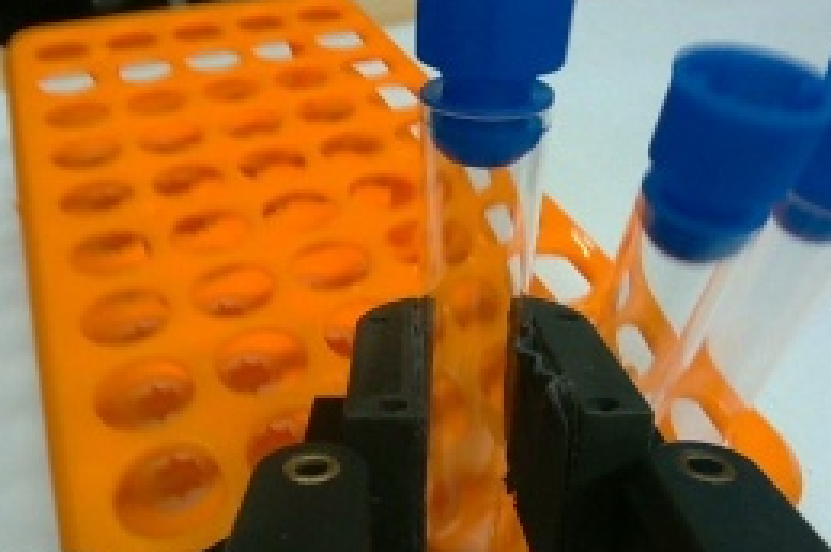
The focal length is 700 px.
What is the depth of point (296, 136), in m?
0.196
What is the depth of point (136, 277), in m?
0.154
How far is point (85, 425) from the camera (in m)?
0.126
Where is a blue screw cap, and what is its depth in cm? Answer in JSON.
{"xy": [749, 110], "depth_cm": 6.7}
